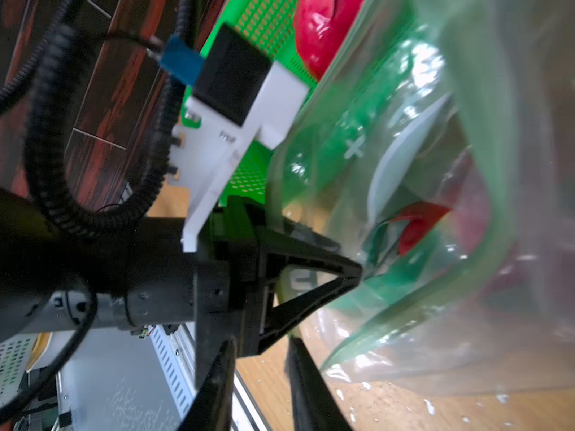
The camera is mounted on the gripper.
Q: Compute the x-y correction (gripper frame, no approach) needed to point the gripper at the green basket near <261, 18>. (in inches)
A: Right 0.2 in and up 6.3 in.
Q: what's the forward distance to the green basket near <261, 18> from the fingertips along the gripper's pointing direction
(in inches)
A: 13.1 in.
